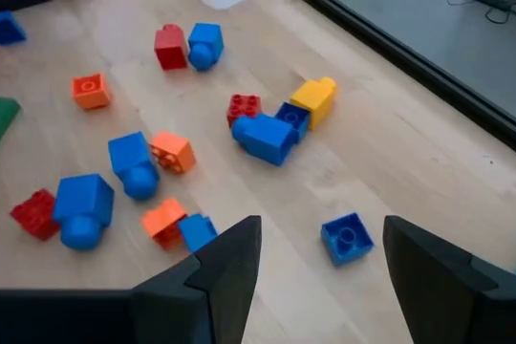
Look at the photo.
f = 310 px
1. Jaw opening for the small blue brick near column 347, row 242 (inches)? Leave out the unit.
1.4
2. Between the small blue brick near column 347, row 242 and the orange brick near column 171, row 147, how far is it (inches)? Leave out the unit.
7.0
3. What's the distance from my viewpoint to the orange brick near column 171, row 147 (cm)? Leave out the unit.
28.5
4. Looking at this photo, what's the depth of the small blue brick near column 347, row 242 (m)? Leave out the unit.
0.248
